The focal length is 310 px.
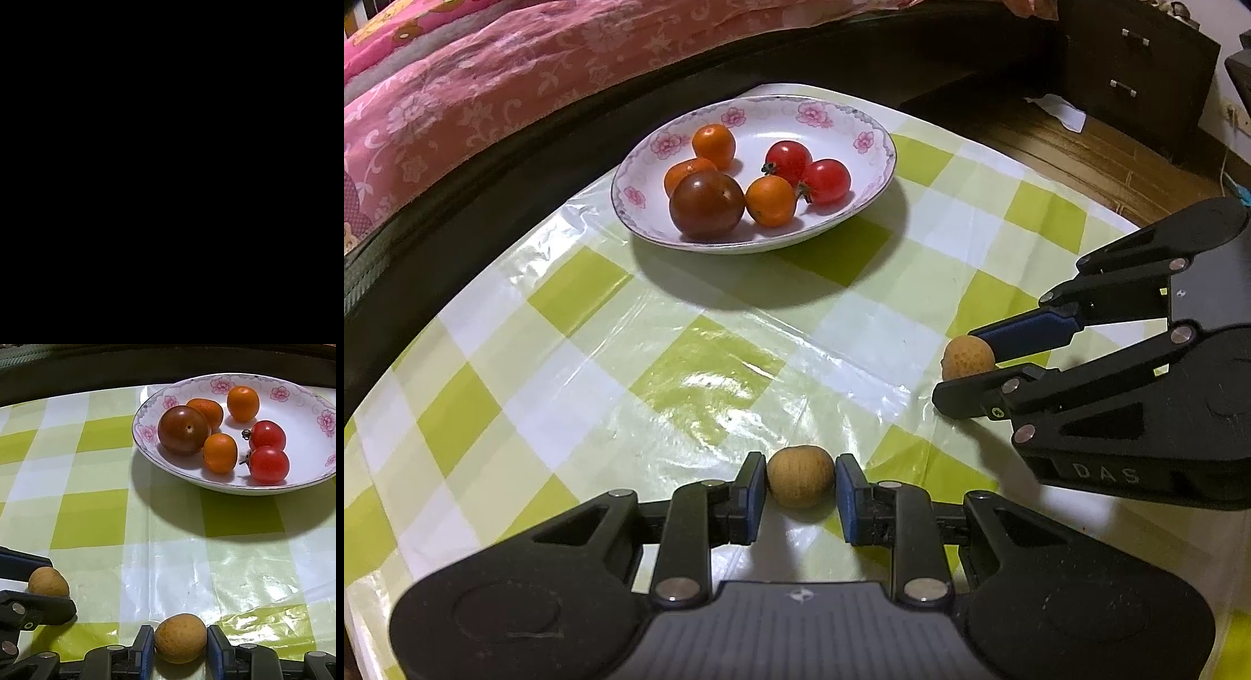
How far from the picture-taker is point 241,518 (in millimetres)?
217

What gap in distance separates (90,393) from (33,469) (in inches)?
5.11

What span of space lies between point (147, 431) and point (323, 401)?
0.166 metres

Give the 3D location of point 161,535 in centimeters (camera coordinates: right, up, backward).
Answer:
(-0.4, -1.6, -21.4)

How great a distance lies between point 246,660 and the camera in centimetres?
9.2

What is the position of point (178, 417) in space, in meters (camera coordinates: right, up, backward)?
(0.007, 0.073, -0.235)

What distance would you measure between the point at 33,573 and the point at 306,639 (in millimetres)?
163

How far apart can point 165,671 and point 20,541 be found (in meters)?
0.146

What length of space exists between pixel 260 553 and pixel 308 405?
0.170 meters

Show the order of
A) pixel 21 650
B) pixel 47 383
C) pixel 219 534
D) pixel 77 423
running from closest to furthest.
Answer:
pixel 21 650 → pixel 219 534 → pixel 77 423 → pixel 47 383

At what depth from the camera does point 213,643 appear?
11.4 centimetres

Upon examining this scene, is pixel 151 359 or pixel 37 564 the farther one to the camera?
pixel 151 359

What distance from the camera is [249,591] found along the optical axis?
0.178 meters

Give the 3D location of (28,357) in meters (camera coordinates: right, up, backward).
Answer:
(-0.195, 0.222, -0.375)

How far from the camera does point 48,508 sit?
24.3cm

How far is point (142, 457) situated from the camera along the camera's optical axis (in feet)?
0.905

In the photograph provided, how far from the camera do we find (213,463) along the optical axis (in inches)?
8.98

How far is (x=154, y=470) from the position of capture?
0.857ft

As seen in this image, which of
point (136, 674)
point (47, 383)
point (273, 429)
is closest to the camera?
point (136, 674)

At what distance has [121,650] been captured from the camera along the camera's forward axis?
0.330 ft

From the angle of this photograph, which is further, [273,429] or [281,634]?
[273,429]

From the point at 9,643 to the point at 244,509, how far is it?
174 millimetres

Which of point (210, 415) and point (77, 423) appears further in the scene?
point (77, 423)
